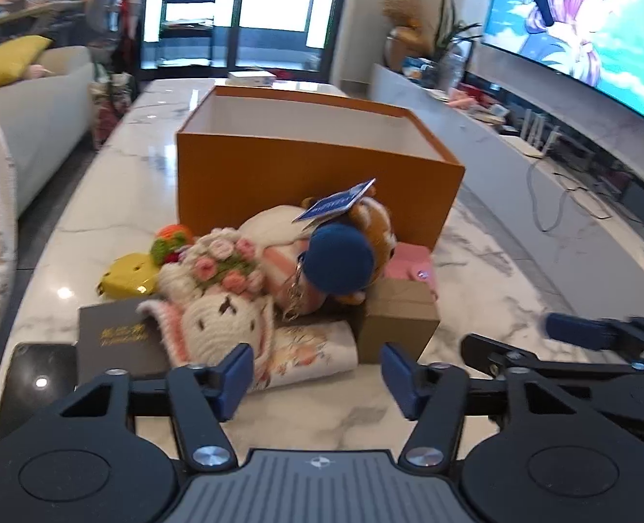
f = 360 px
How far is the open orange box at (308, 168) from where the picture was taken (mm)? 337 millimeters.
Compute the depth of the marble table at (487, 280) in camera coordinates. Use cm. Maybe 40.2 centimeters.
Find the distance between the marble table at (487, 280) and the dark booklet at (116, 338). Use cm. About 38.8 centimeters, straight-line.
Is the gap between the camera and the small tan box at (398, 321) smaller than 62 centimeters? yes
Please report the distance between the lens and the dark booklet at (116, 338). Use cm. It's roughly 22.0 centimeters from the lens.
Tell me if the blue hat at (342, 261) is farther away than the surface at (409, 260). no
